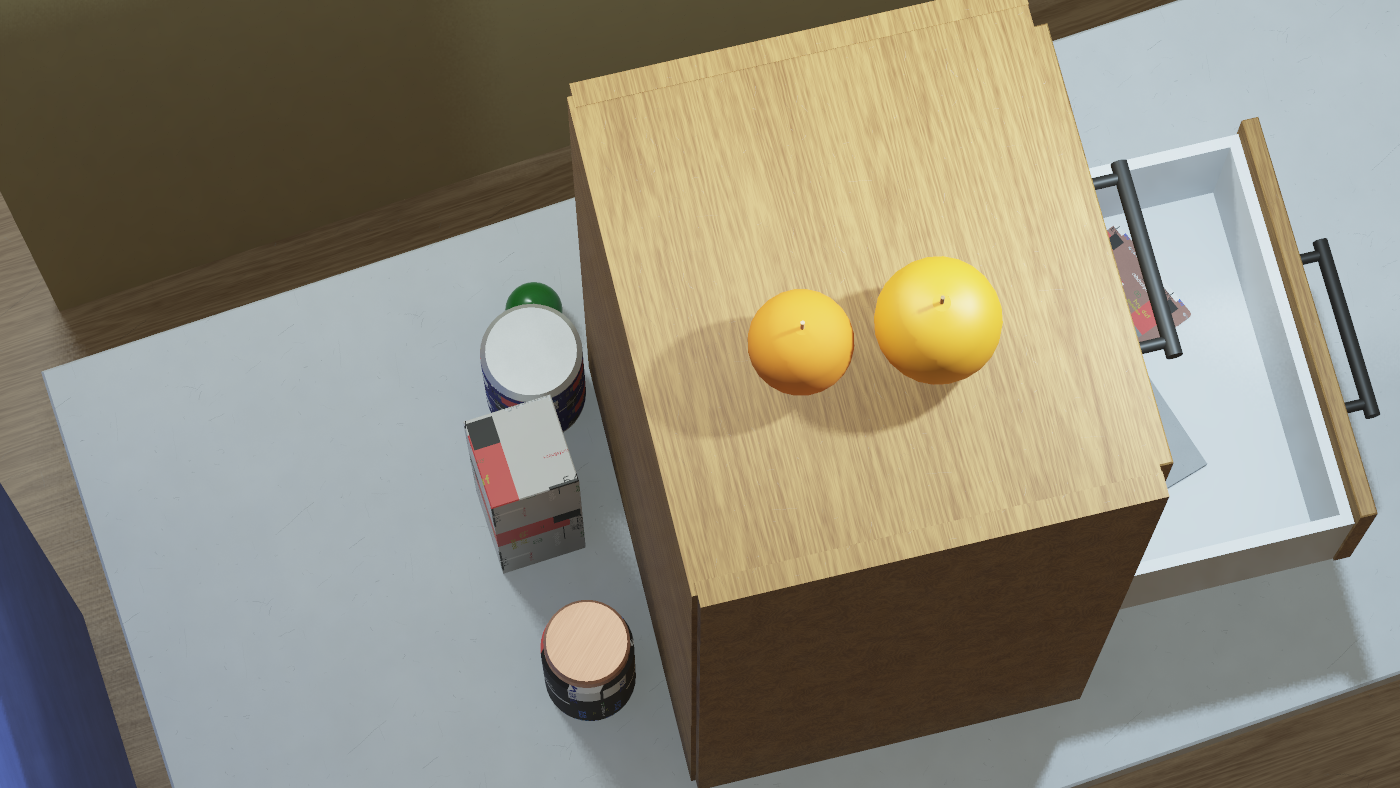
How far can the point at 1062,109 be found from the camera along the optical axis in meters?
2.493

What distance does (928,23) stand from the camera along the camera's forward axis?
248.9 cm

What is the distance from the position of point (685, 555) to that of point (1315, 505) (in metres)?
0.595

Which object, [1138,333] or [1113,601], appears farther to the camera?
[1138,333]

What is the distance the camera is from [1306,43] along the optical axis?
3.099 metres

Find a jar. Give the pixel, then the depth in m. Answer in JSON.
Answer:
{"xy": [588, 660], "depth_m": 2.839}

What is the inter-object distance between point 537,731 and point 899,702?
0.295 metres

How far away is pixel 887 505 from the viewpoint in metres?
2.403

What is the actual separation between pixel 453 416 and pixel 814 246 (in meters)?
0.628

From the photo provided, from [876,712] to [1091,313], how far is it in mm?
480

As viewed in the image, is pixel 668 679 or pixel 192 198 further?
pixel 192 198

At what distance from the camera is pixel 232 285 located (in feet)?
12.506

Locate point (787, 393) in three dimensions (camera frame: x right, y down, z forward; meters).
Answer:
(0.052, 0.000, 2.397)

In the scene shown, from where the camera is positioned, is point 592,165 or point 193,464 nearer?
point 592,165

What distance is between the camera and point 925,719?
9.468 ft

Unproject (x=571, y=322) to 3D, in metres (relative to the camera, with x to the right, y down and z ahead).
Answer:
(-0.093, -0.052, 2.923)

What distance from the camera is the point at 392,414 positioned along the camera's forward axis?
118.65 inches

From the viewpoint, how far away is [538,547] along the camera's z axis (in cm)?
294.0
